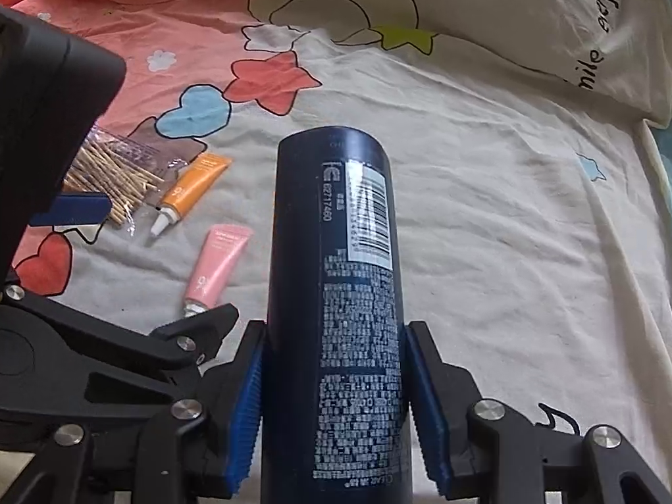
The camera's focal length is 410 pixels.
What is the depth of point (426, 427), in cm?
8.3
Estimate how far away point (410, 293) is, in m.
0.216
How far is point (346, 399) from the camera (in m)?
0.090
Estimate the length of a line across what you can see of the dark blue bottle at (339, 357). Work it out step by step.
Physical span ≈ 3.7 cm
Endpoints: (263, 357), (405, 357)
Span in the image = 405 - 263 = 142 px
